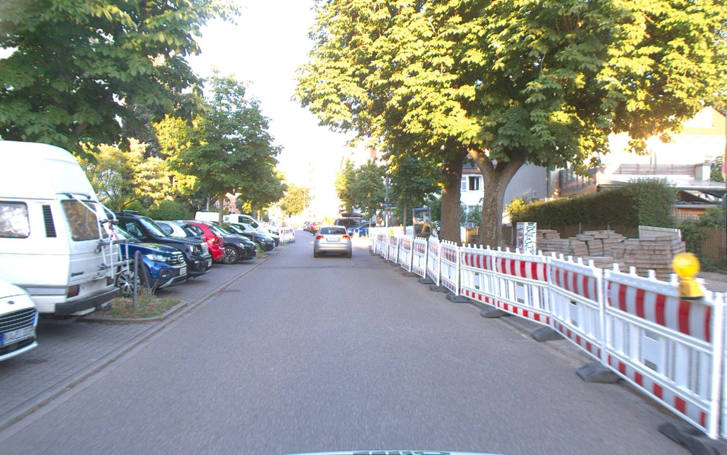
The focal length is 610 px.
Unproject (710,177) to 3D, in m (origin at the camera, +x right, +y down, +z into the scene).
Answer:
(15.86, -2.04, 28.42)

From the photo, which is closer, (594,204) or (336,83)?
(336,83)

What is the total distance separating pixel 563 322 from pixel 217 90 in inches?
860

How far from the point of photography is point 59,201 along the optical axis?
772 centimetres

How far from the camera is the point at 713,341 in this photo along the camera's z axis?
4422 mm

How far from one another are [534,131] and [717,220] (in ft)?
18.2

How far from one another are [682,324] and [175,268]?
10149mm

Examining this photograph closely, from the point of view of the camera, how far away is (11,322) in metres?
6.05

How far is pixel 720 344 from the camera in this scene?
4.37 meters

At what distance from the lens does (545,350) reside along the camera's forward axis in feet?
25.3

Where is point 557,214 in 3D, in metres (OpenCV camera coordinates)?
(8.17, -0.40, 26.48)

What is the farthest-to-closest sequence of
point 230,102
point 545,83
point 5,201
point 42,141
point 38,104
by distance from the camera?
1. point 230,102
2. point 545,83
3. point 38,104
4. point 42,141
5. point 5,201

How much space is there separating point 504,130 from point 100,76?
11419mm

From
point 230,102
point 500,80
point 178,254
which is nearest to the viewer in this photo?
point 178,254

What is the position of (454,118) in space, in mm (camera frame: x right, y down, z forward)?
(2667, -3142, 19062)

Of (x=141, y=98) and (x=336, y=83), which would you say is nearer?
(x=141, y=98)

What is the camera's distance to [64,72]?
10.2 meters

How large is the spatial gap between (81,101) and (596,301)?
8.64m

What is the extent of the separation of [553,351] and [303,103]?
1516 cm

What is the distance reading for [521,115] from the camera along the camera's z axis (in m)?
17.9

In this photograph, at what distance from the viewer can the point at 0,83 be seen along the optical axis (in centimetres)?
910

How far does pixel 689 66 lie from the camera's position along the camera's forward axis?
14.4 m

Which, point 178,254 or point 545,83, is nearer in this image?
point 178,254
